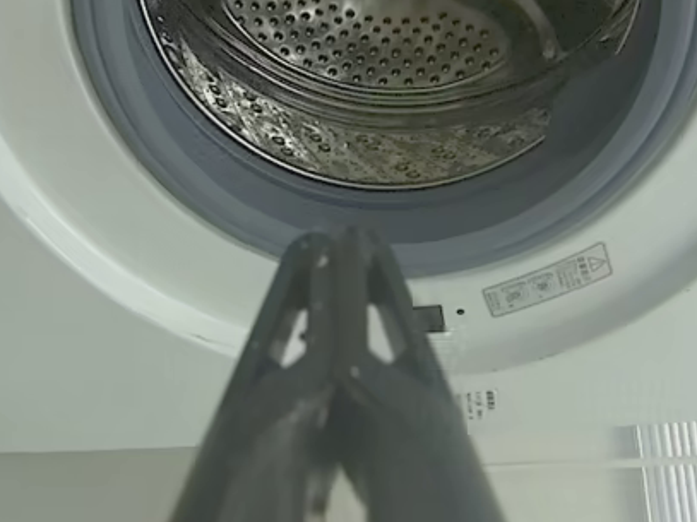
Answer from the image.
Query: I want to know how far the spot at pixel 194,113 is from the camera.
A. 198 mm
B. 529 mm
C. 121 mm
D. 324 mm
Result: B. 529 mm
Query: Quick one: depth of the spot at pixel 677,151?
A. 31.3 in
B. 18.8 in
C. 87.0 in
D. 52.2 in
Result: B. 18.8 in
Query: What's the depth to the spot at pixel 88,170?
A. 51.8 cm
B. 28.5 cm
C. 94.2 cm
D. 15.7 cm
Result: A. 51.8 cm
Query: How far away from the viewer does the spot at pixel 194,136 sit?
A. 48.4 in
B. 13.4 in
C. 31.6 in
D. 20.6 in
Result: D. 20.6 in
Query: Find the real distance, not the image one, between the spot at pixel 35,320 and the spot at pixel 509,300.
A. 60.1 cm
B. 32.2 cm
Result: B. 32.2 cm
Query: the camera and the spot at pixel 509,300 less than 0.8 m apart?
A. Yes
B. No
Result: A. Yes
